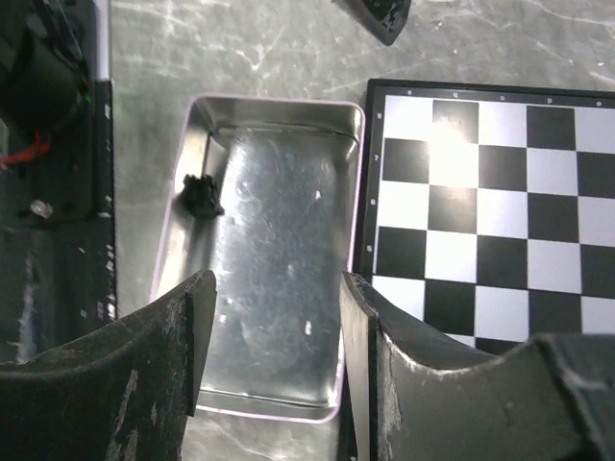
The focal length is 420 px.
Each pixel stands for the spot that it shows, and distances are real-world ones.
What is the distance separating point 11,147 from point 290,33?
0.24 metres

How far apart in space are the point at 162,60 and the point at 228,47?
5.5 cm

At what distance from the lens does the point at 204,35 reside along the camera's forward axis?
338 millimetres

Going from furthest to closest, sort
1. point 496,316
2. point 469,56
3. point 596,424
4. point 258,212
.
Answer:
point 469,56, point 258,212, point 496,316, point 596,424

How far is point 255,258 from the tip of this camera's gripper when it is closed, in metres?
0.14

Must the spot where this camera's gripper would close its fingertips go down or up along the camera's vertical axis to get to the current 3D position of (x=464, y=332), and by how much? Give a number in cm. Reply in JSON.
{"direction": "down", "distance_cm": 4.5}

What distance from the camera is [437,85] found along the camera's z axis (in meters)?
0.30

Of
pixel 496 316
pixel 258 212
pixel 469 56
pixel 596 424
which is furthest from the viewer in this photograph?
pixel 469 56

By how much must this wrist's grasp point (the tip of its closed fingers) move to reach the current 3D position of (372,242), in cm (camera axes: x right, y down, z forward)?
(5.3, -1.0, 12.7)

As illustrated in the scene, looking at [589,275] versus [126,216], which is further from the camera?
[126,216]

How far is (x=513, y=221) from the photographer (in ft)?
0.90

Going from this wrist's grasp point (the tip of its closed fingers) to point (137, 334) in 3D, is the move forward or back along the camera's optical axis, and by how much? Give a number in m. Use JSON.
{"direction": "back", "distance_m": 0.065}

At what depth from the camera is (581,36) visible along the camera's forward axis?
1.043 feet

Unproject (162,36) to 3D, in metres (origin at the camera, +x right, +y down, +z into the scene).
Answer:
(-0.120, -0.161, 0.340)

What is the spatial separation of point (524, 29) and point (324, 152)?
183 millimetres

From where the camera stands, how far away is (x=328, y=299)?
0.926ft

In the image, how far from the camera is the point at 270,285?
0.940 ft

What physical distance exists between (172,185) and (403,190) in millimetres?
150

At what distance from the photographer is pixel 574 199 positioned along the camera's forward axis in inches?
10.80

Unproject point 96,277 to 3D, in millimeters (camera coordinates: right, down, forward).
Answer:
(-153, 34, 296)

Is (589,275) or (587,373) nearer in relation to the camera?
(587,373)

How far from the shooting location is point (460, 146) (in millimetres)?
287

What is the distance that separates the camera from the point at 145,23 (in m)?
0.34

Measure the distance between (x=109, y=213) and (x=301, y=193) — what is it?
145mm

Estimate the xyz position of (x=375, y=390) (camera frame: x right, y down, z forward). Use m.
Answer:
(0.014, 0.032, 0.085)

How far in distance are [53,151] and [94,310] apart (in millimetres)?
127
